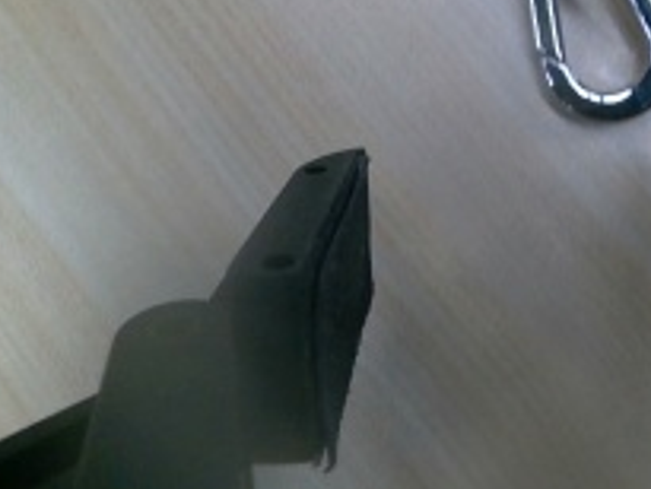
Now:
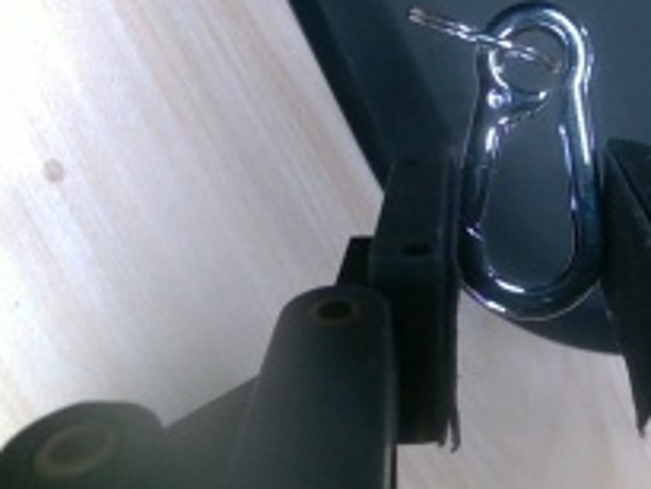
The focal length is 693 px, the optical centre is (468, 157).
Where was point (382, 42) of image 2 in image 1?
out of view
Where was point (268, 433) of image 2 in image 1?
on the gripper
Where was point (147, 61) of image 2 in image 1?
out of view
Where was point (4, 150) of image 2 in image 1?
out of view
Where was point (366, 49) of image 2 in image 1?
out of view
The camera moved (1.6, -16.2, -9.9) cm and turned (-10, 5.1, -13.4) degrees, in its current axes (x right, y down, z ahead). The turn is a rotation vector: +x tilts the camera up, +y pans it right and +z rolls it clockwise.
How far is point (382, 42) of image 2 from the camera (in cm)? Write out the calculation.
Same point in image 1: out of view, so can't triangulate
Depth ≈ 19.1 cm
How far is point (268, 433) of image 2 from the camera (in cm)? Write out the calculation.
Same point in image 1: it moves with the camera, so can't triangulate
Depth ≈ 5.5 cm
